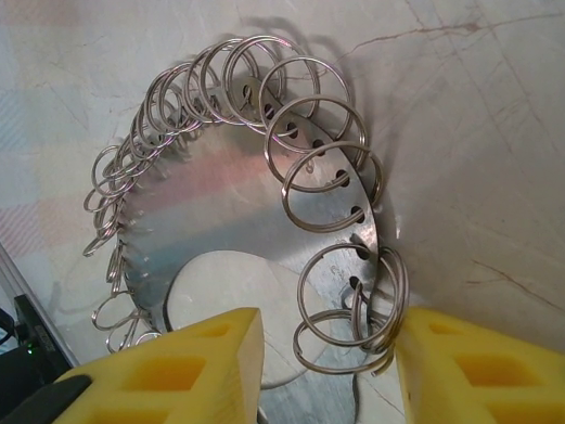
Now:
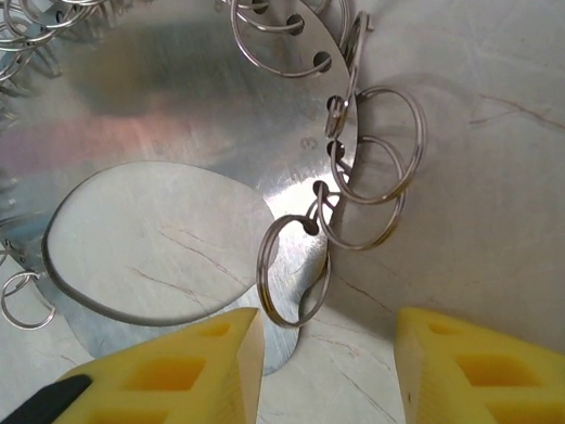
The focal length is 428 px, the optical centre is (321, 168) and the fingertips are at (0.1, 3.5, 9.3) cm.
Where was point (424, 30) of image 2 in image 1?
[423, 200]
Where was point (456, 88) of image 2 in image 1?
[452, 251]
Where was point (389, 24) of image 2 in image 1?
[396, 190]
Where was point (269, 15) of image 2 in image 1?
[299, 139]
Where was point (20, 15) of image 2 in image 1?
[139, 137]
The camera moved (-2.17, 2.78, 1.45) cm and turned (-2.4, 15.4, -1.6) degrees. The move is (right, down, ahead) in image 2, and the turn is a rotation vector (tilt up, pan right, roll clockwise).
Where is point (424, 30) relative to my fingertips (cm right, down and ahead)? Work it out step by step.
In image 1: (423, 200)
Lens distortion: small
Corrected for the turn = (423, 200) rotated by (2.4, -15.4, 1.6) degrees = (305, 182)
Parallax in y = 182 - 30 = 152 px
Pixels from centre = 182 - 168 = 14 px
Depth = (focal length * move down - pixels from centre * move ahead) / parallax = (428 * 2.78 - 14 * 1.45) / 152 = (1189.84 - 20.3) / 152 = 1169.54 / 152 = 7.7 cm
Right of the camera = (x - centre x) * depth / focal length = (424 - 321) * 7.7 / 428 = 1.9 cm
Down from the camera = (y - centre y) * depth / focal length = (30 - 168) * 7.7 / 428 = -2.5 cm
From the fingertips = (right, down, depth) - fingertips = (1.9, -2.5, 7.7) - (0.1, 3.5, 9.3) = (1.8, -6.0, -1.6) cm
Between the fingers? no
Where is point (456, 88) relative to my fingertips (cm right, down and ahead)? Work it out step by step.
In image 1: (452, 251)
Lens distortion: small
Corrected for the turn = (452, 251) rotated by (2.4, -15.4, 1.6) degrees = (331, 231)
Parallax in y = 231 - 88 = 143 px
Pixels from centre = 231 - 168 = 63 px
Depth = (focal length * move down - pixels from centre * move ahead) / parallax = (428 * 2.78 - 63 * 1.45) / 143 = (1189.84 - 91.35) / 143 = 1098.49 / 143 = 7.7 cm
Right of the camera = (x - centre x) * depth / focal length = (456 - 321) * 7.7 / 428 = 2.4 cm
Down from the camera = (y - centre y) * depth / focal length = (88 - 168) * 7.7 / 428 = -1.4 cm
From the fingertips = (right, down, depth) - fingertips = (2.4, -1.4, 7.7) - (0.1, 3.5, 9.3) = (2.3, -4.9, -1.6) cm
Between the fingers? no
